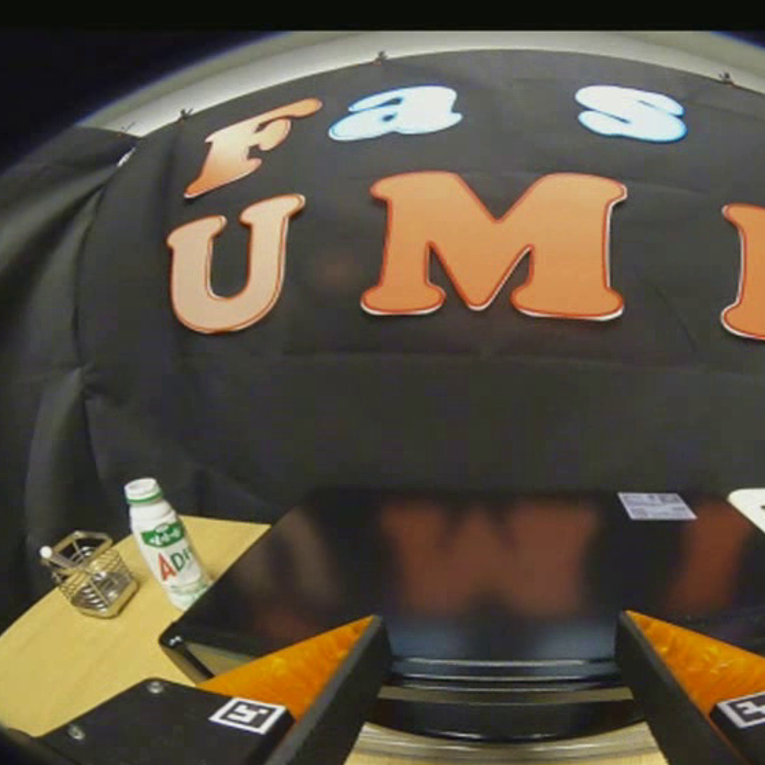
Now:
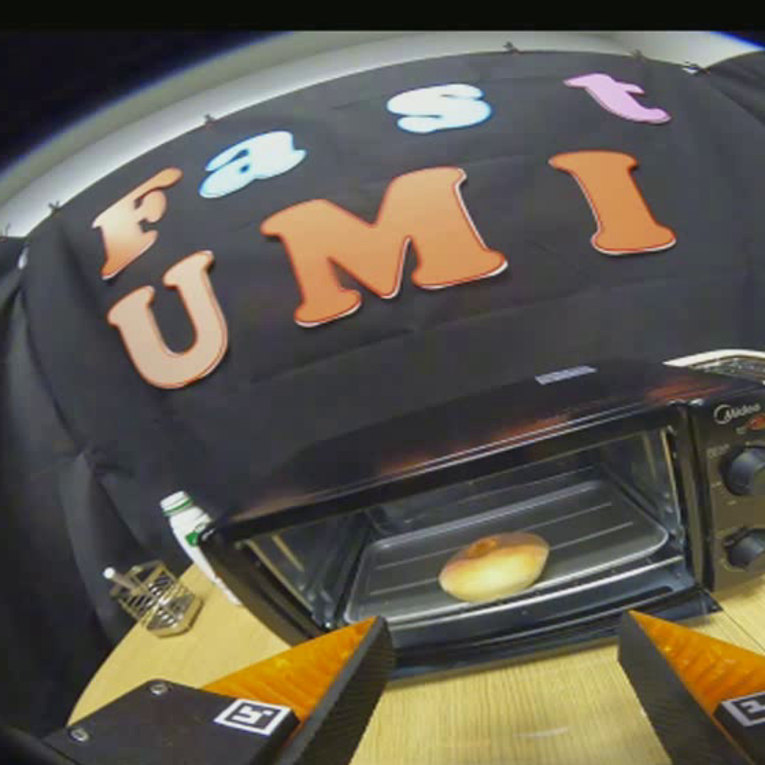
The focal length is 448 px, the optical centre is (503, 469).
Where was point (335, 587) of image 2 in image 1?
hidden
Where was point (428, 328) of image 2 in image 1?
[499, 356]
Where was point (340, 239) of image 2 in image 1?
[453, 225]
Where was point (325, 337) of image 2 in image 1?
[384, 331]
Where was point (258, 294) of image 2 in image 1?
[334, 260]
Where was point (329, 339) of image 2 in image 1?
[387, 334]
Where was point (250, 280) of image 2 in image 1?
[332, 242]
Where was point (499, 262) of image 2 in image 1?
[614, 307]
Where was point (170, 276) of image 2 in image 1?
[251, 212]
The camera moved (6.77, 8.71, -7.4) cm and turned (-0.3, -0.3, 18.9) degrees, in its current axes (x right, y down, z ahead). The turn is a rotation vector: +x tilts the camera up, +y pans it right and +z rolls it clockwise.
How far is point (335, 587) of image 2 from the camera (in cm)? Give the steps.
Same point in image 1: hidden, so can't triangulate
Depth ≈ 32.5 cm
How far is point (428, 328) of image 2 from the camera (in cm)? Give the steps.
Same point in image 1: (499, 356)
Lens distortion: too large to triangulate
Depth ≈ 71.0 cm
